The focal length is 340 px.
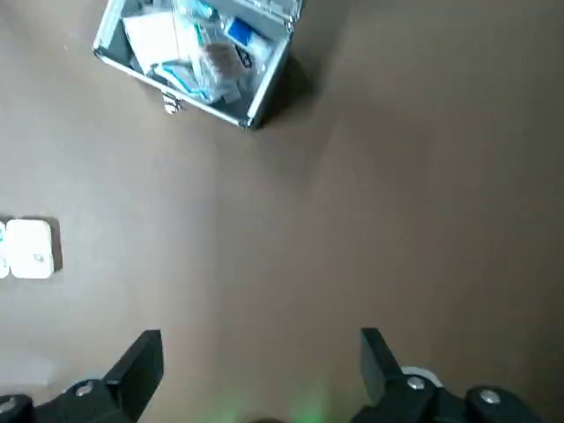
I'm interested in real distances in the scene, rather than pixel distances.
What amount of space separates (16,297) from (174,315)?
12.29 inches

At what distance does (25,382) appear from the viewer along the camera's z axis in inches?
27.53

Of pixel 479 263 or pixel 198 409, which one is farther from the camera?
pixel 198 409

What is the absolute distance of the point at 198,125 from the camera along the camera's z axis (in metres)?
0.62

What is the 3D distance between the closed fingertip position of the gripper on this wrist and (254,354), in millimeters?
586

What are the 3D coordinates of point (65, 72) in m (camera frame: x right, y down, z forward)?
(-0.386, -0.249, 0.600)

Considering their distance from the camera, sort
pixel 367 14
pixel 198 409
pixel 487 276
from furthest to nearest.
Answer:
1. pixel 198 409
2. pixel 487 276
3. pixel 367 14

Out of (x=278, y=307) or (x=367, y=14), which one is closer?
(x=367, y=14)

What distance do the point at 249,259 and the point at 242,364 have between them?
224 mm

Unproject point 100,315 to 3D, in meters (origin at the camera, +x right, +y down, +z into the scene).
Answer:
(-0.365, 0.206, 0.676)

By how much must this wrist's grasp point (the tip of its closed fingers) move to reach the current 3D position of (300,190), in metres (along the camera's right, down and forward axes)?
(0.042, -0.096, 0.480)

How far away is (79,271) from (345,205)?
53.0cm

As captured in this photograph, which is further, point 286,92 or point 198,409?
point 198,409

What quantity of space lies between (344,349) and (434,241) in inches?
10.98

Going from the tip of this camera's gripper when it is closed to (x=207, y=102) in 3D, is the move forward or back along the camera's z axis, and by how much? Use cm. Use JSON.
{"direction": "forward", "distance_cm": 36.9}

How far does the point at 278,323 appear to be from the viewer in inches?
26.78

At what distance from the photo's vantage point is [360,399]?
2.323ft

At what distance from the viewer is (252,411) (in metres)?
0.71

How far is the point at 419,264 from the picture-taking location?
0.66 meters

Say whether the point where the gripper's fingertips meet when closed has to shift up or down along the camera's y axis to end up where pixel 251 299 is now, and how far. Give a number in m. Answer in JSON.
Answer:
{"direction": "down", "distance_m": 0.115}

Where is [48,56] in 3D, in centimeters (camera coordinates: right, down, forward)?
(-41.4, -27.5, 59.6)

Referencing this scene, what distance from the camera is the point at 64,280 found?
66.3cm

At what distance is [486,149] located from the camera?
0.62 meters

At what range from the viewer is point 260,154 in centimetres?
62.5

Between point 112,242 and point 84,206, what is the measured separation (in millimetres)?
85

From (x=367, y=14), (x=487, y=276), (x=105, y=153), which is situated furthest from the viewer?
(x=487, y=276)

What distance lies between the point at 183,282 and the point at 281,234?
21.4 cm
